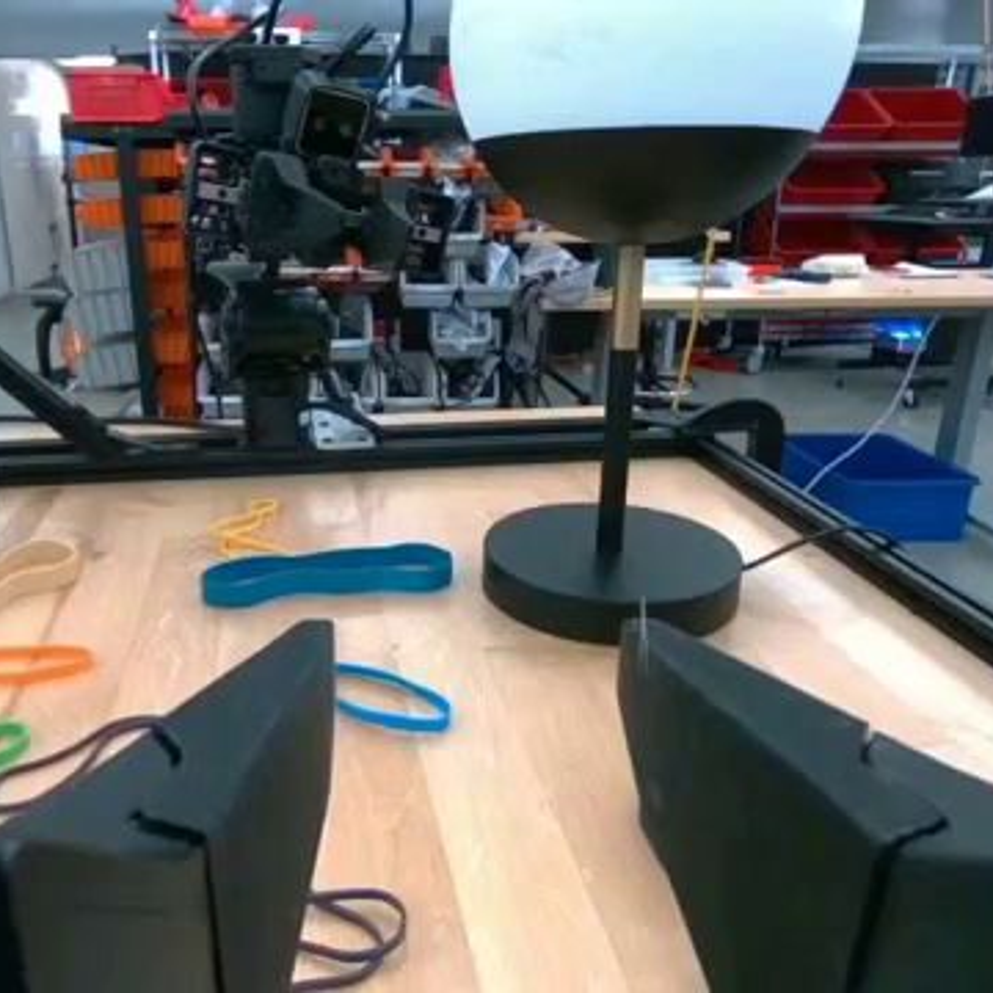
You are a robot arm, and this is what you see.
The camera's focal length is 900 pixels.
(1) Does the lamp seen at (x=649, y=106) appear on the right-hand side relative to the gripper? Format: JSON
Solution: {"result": true}
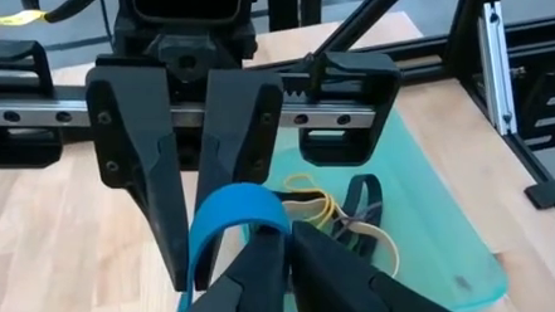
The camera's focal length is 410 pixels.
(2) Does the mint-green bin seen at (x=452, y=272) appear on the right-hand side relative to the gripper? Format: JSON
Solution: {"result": true}
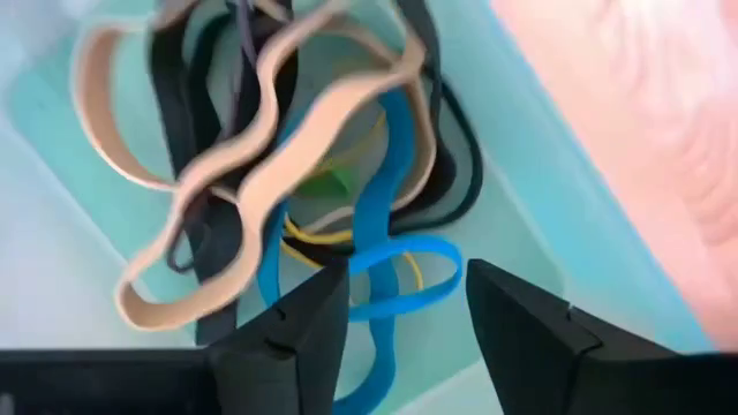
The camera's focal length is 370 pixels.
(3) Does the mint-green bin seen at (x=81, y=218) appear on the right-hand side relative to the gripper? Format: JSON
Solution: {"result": false}
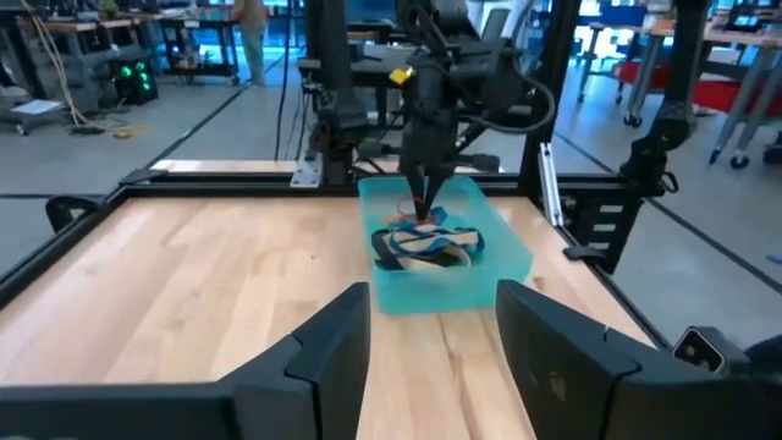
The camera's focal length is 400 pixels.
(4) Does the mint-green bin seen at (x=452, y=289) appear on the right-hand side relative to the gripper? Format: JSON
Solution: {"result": true}
